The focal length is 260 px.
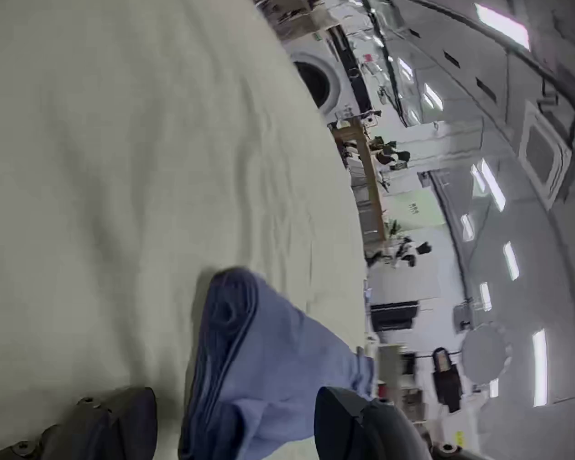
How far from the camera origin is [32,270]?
0.056 m

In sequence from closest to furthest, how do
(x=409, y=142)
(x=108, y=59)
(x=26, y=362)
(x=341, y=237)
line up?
(x=26, y=362) < (x=108, y=59) < (x=341, y=237) < (x=409, y=142)

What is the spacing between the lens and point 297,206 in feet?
1.155

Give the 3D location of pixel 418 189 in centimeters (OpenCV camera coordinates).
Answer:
(303.8, -100.3, 561.6)

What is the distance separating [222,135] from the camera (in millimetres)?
198

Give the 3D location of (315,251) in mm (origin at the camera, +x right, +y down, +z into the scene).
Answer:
(42, 31, 393)

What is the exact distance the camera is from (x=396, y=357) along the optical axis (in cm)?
332.9

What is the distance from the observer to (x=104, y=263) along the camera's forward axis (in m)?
0.084

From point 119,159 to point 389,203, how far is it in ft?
19.677

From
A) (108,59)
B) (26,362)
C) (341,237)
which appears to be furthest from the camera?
(341,237)

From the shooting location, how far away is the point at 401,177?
6986 millimetres

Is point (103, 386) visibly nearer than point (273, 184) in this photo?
Yes

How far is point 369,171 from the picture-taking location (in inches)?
74.49

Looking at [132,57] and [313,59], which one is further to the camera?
[313,59]

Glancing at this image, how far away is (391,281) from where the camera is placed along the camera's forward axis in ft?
16.368

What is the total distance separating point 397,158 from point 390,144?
3.766 ft

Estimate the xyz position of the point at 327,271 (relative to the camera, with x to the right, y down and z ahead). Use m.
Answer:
(0.073, 0.072, 0.458)

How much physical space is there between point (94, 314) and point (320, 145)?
0.728 m

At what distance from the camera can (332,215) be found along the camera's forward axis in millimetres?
620

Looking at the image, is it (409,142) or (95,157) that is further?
(409,142)

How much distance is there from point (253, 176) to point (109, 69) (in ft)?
0.496

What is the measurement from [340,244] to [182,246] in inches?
21.70

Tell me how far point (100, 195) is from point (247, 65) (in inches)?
12.18
